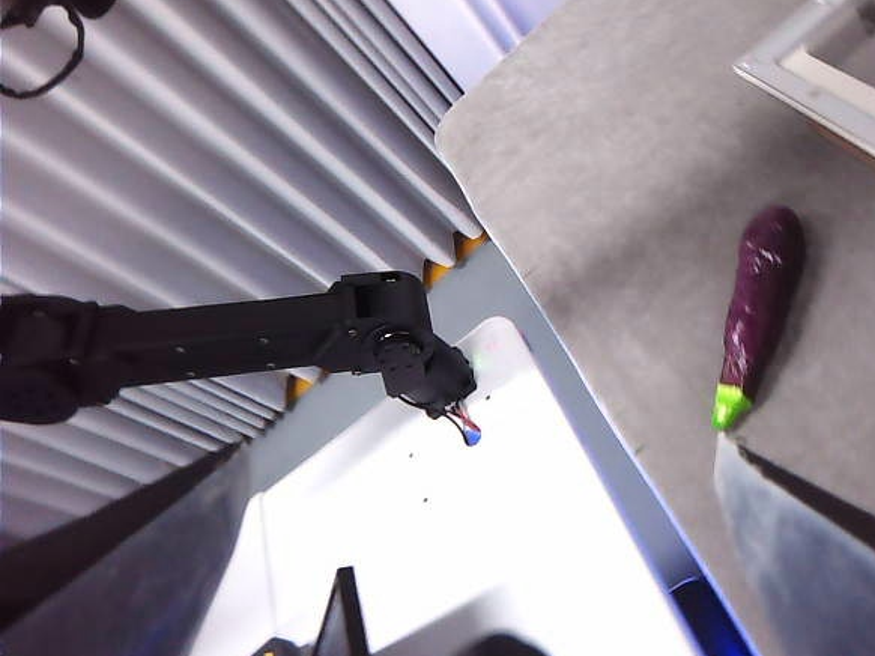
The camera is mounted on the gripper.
State the lateral offset of the eggplant at (773, 239) with respect to the gripper tips. Give it in meters. Round it. Leave out the unit. Use signs: + is right.
0.20
How far away along the pointing direction is the eggplant at (773, 239) from the gripper fingertips, in meters? Round it. Leave out the unit.
0.36
